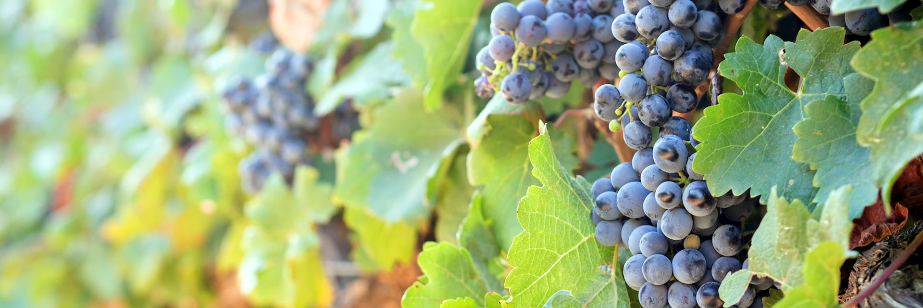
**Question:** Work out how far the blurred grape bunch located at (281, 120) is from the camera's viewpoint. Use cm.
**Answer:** 69.9

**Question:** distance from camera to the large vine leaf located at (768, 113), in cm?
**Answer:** 38.2

